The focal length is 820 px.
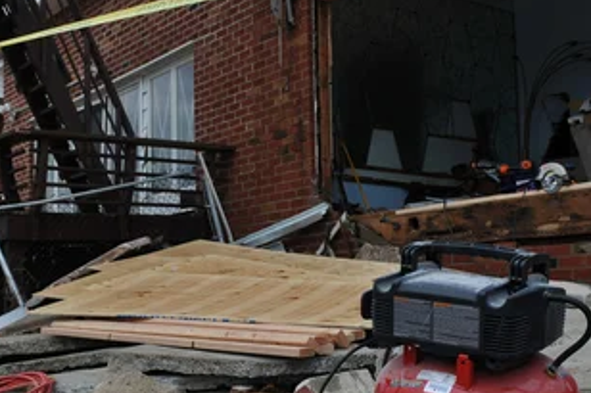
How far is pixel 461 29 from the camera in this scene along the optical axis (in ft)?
34.5

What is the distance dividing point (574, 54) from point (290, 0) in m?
3.83

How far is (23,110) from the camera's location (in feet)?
44.3

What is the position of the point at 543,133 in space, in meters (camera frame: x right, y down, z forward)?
(3.08, -0.77, 10.51)

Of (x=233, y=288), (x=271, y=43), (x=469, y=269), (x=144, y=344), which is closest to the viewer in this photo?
(x=144, y=344)

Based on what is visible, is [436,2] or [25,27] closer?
[25,27]

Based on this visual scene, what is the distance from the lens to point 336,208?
8.12 metres

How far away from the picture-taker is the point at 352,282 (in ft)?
17.6

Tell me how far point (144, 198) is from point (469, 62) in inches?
174

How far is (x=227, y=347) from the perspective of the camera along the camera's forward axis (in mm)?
4058

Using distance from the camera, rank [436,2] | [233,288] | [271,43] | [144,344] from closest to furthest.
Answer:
[144,344] < [233,288] < [271,43] < [436,2]

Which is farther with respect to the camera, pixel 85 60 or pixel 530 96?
pixel 530 96

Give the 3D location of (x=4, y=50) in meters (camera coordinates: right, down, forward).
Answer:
(-3.19, -1.59, 8.97)

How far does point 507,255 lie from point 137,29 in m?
9.47

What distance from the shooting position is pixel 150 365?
13.9 ft

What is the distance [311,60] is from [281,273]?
9.47ft

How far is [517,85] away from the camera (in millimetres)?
10850

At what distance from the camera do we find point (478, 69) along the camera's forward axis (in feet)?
34.9

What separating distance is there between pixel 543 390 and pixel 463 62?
8847mm

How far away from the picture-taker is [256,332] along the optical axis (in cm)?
410

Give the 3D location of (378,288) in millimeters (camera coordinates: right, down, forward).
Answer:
(229, 255, 2270)

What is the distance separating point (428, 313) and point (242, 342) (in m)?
2.03

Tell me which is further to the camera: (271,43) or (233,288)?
(271,43)
